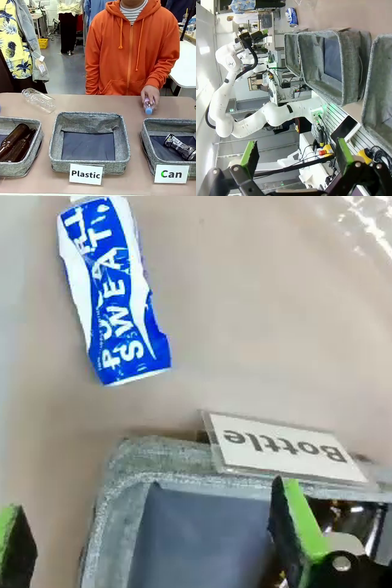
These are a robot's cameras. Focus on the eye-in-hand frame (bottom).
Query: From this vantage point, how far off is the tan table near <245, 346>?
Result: 34.4 cm
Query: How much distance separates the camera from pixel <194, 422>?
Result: 34.1 cm
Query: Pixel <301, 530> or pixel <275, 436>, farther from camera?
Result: pixel <275, 436>
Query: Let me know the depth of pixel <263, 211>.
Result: 33.9 cm
